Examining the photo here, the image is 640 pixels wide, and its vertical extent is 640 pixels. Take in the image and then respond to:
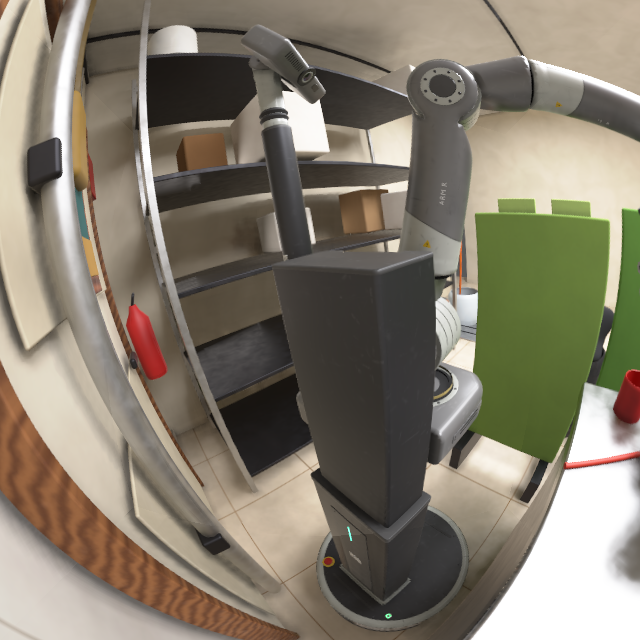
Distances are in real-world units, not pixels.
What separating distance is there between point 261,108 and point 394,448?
1.797 feet

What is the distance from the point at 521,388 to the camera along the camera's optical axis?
104.1cm

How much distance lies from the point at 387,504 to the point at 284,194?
50.5 cm

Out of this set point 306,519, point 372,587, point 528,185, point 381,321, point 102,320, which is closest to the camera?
point 381,321

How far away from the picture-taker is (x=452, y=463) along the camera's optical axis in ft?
4.365

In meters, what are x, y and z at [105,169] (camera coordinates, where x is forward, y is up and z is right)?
(1.305, 1.056, -1.504)

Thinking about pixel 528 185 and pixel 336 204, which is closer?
pixel 336 204

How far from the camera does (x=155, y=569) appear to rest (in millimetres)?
234

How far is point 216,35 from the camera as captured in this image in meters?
1.132

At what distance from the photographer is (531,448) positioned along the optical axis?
1034 millimetres

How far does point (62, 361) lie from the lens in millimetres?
348

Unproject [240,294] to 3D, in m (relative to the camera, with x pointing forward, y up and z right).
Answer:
(2.157, 0.206, -0.644)

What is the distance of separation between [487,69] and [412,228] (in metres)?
0.265

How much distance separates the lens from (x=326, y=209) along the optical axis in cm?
249.4

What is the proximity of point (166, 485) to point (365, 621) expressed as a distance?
2.665ft

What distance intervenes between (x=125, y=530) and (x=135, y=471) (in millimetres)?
189

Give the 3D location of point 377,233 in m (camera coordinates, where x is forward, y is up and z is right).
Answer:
(2.207, 0.730, 0.485)

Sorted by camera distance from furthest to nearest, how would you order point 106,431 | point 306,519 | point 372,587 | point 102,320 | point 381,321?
point 306,519 > point 372,587 > point 106,431 > point 102,320 > point 381,321

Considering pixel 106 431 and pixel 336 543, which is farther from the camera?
pixel 336 543

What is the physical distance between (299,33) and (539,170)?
3.863 meters

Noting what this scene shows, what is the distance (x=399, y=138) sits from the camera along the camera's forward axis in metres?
2.929

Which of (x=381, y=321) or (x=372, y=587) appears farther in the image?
(x=372, y=587)

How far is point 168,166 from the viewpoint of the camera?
158.6cm
